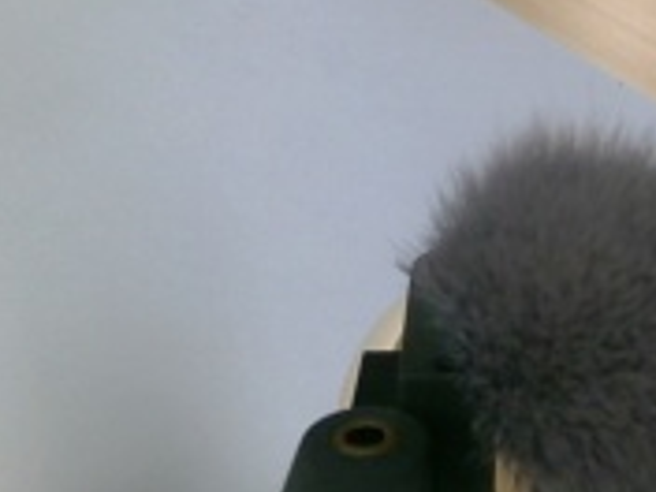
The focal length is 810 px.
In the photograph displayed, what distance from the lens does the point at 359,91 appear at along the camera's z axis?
1.326 feet

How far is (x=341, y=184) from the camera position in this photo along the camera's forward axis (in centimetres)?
36.7

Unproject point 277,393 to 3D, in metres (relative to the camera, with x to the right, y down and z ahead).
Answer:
(-0.018, 0.055, 0.307)

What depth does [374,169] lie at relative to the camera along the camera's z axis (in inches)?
14.50

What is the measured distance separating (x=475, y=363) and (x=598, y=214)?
18mm

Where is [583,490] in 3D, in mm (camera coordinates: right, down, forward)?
(22, 21, 66)

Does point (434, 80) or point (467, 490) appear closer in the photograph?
point (467, 490)

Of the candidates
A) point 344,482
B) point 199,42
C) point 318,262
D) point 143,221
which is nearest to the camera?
point 344,482

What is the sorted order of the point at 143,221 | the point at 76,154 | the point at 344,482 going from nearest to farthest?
the point at 344,482 < the point at 143,221 < the point at 76,154

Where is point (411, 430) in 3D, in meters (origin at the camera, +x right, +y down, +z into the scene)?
(0.008, 0.016, 0.071)

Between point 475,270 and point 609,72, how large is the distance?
371mm

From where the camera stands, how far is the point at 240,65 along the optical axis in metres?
0.434

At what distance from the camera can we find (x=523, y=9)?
0.453 m

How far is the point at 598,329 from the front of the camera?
68mm

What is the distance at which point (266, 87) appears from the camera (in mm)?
419

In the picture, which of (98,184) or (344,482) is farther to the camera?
(98,184)

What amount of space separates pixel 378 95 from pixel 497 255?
1.097ft

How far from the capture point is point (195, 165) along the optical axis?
39.4 centimetres

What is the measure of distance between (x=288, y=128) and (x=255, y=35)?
0.260 feet

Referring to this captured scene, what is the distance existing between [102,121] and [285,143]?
99mm

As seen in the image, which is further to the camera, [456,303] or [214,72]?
[214,72]

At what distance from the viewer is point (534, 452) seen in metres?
0.068

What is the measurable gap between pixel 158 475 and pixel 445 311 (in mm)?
244
